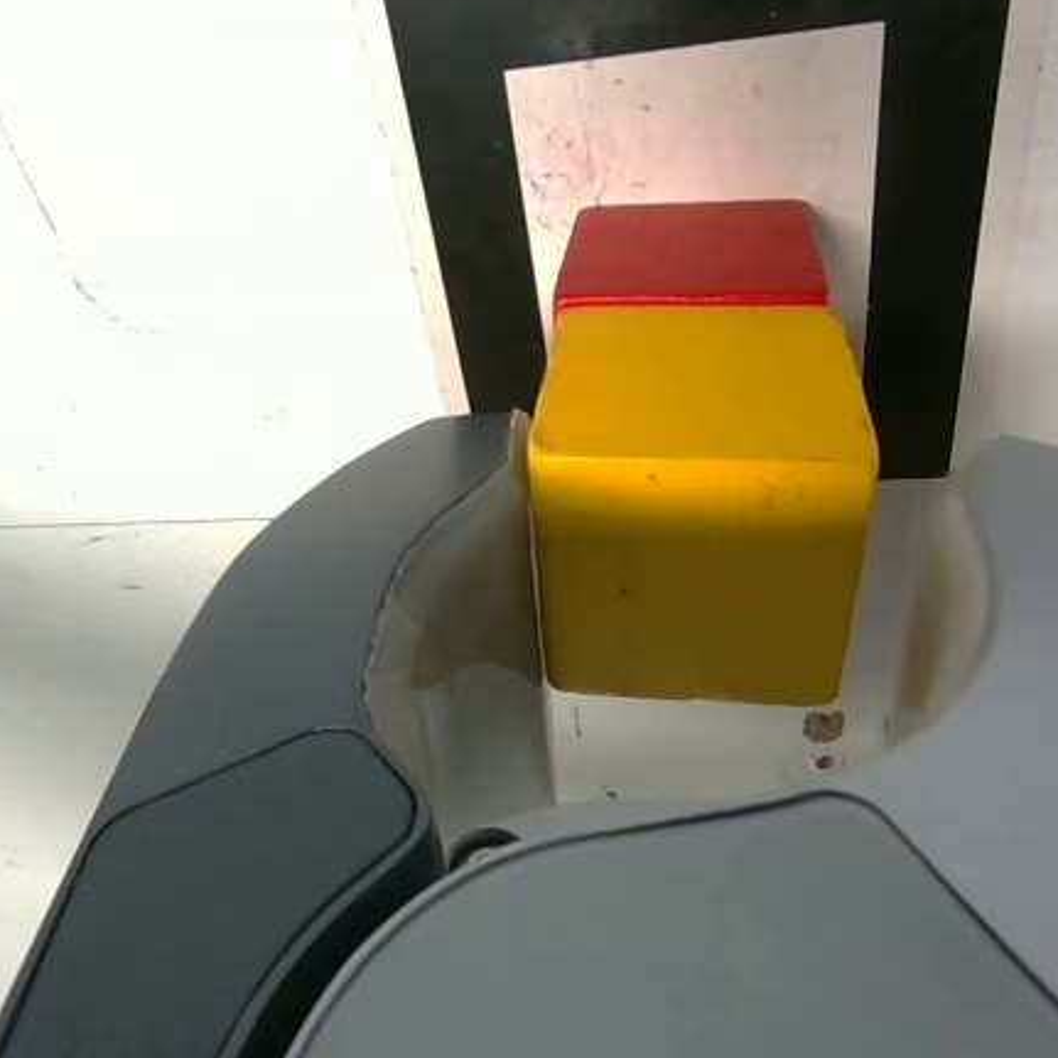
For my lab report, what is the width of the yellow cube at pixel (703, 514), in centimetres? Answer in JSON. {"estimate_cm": 3.7}
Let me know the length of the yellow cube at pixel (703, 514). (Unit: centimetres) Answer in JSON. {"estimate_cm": 5.3}
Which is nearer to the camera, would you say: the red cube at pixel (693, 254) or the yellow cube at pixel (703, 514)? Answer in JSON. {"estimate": "yellow cube"}
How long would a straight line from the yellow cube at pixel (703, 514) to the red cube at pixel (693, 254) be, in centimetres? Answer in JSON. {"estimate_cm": 5.9}
